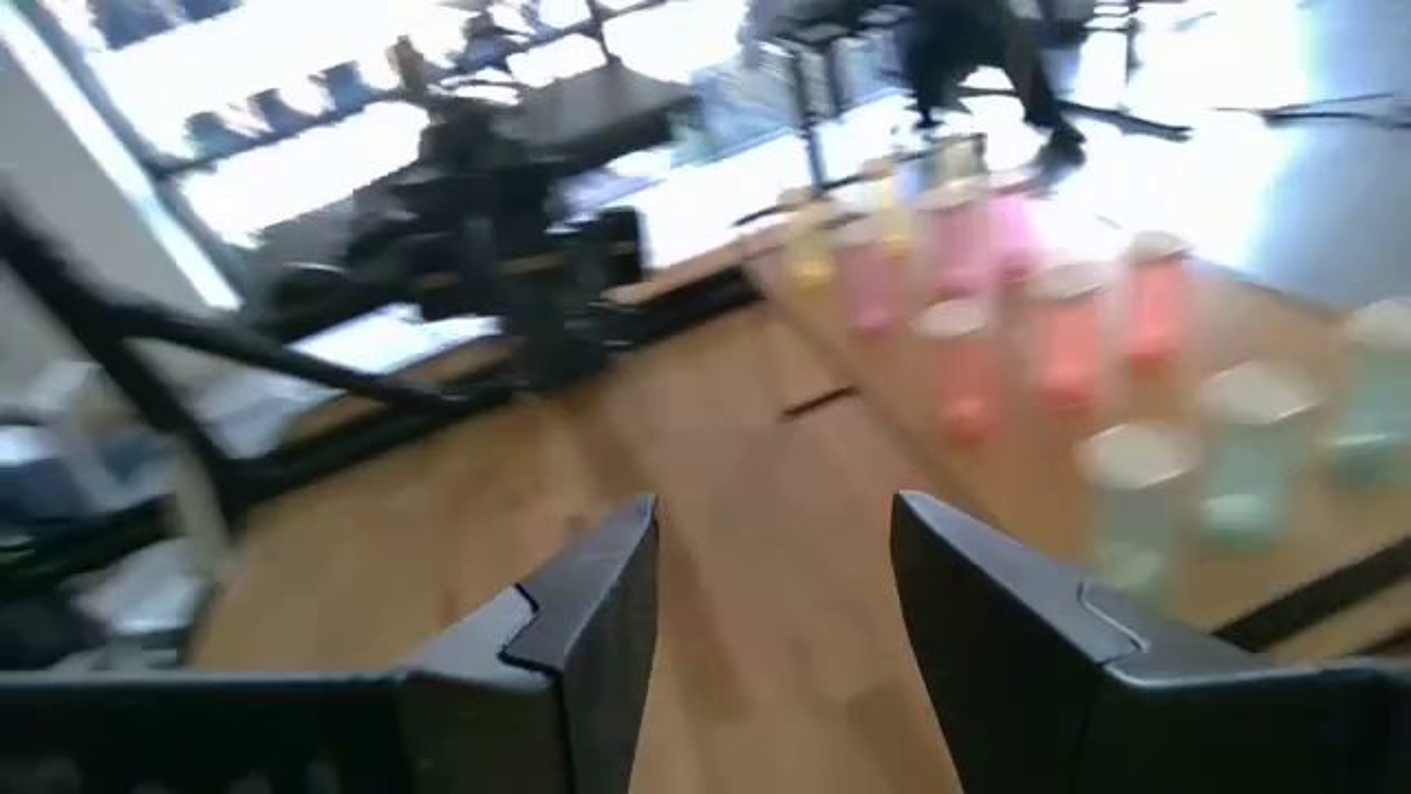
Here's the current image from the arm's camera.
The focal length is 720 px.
**How wide do my fingers need to spread to hold the pink bottle at column 1158, row 301?**
2.5 cm

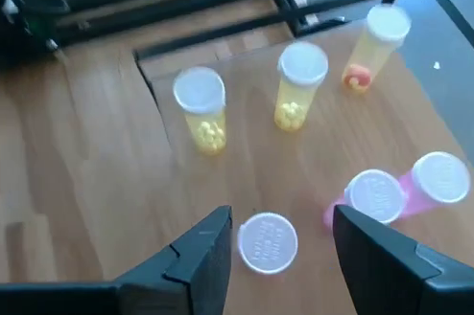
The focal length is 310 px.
**How wide do my fingers need to spread to hold the white cap at column 440, row 174?**
2.6 cm

